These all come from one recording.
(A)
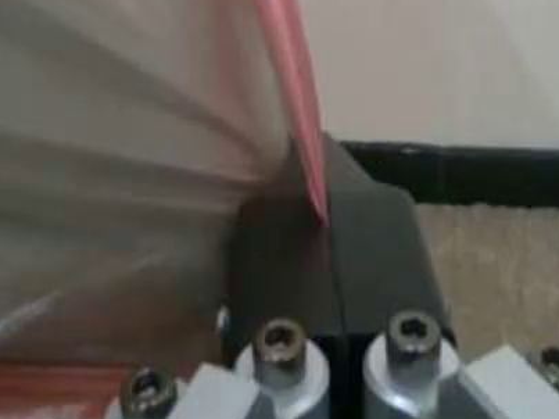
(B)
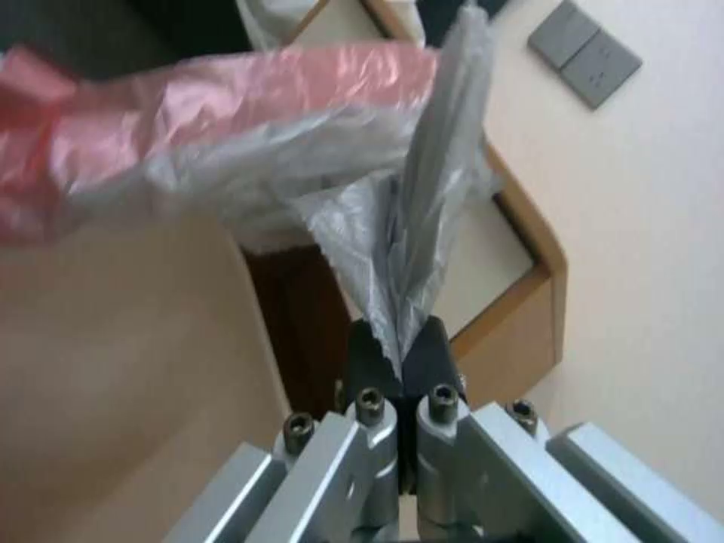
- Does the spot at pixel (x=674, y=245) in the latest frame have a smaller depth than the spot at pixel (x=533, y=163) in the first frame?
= Yes
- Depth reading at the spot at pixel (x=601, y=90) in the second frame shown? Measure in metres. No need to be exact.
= 0.63
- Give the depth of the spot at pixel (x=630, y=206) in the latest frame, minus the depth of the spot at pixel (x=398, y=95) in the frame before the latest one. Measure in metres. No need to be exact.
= -0.15
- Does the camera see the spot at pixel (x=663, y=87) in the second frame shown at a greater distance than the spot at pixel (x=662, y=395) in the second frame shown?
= Yes
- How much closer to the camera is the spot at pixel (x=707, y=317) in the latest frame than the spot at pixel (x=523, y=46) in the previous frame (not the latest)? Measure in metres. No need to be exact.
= 0.17
